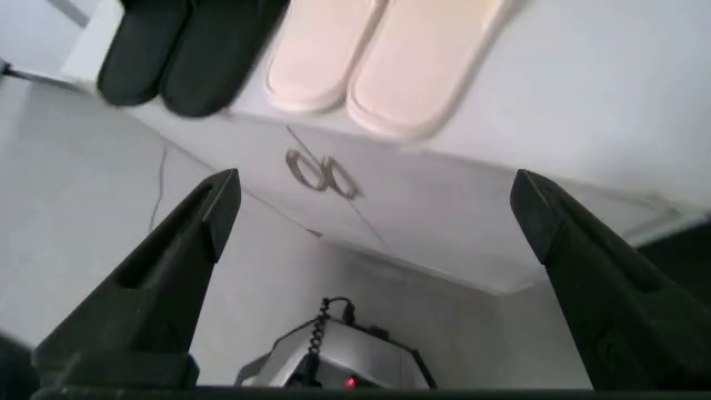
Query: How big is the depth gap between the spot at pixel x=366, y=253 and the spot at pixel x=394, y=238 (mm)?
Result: 361 millimetres, approximately.
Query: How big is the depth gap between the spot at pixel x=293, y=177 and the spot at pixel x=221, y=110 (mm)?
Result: 186 millimetres, approximately.
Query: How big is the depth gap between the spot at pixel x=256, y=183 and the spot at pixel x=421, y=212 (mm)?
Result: 202 millimetres, approximately.
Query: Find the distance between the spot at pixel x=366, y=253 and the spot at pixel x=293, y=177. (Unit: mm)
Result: I get 608 millimetres.
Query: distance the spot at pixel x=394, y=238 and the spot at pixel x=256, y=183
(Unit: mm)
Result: Roughly 295 millimetres in a straight line.
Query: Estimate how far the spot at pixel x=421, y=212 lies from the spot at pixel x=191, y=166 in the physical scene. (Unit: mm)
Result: Somewhere around 1099 millimetres.
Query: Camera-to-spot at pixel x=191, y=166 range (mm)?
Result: Somewhere near 1339 millimetres.
